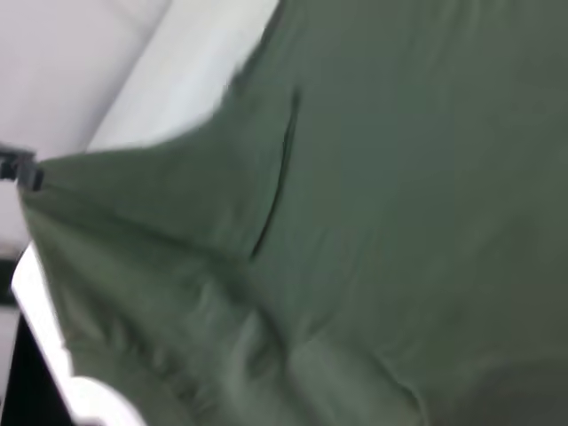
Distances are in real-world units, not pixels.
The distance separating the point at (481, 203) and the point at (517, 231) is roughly 3.1 centimeters.
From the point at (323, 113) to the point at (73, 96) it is 58.4 centimeters.
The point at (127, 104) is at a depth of 83.9 centimeters.
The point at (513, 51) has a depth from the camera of 36.0 centimeters.
